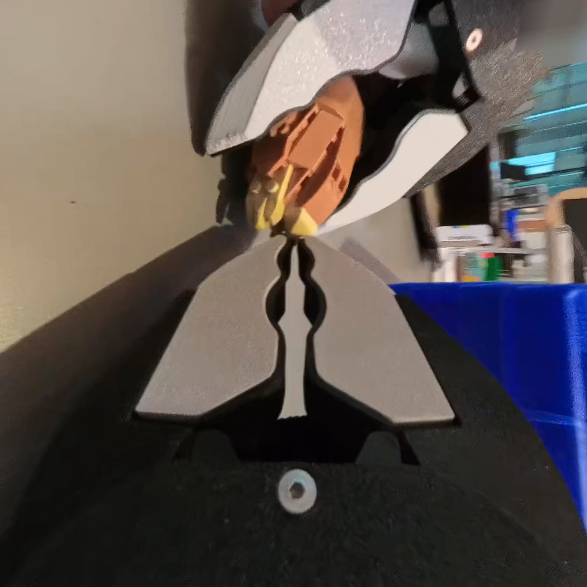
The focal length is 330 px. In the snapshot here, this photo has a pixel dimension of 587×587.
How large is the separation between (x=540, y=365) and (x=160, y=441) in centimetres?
17.8

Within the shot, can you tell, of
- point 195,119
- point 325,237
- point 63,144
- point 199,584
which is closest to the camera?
point 199,584

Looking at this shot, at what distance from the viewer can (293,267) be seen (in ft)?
0.607

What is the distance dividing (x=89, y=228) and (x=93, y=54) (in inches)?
2.15

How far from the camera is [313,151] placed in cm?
12.6

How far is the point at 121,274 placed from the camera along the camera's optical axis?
0.357ft

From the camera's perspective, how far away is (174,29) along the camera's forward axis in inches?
4.65

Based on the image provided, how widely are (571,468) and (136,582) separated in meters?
0.183

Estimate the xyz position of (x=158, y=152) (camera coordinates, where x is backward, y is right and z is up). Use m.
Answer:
(-0.117, -0.050, 0.053)

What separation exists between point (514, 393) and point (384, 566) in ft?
0.516

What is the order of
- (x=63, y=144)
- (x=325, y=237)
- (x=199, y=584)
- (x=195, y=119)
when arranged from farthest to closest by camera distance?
(x=325, y=237)
(x=195, y=119)
(x=63, y=144)
(x=199, y=584)

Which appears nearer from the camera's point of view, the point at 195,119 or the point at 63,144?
the point at 63,144

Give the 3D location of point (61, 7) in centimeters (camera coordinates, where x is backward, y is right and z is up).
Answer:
(-8.8, -6.7, 8.4)

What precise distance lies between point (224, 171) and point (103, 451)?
0.116 metres

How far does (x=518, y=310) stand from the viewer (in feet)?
0.575

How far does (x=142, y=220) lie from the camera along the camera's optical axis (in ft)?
0.372

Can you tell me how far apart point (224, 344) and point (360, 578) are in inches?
1.93

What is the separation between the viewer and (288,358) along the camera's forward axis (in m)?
0.189

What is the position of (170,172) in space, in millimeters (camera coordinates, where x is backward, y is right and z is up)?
(-121, -47, 47)

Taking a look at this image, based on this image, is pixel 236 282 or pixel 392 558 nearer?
pixel 392 558

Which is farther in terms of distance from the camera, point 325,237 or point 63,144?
point 325,237

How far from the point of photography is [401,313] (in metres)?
0.091

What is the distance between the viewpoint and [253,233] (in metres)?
0.160
